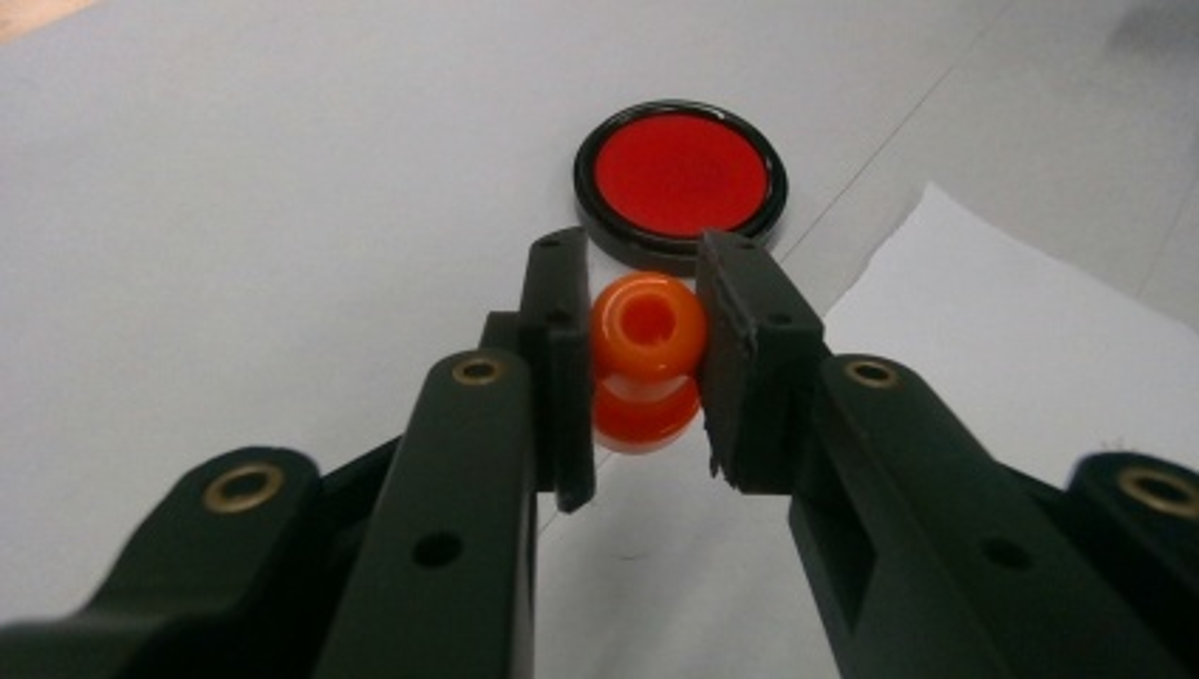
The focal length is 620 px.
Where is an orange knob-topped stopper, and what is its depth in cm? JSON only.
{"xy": [646, 312], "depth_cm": 10.6}
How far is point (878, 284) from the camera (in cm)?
19.0
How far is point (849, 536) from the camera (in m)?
0.08
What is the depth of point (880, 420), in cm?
6.9
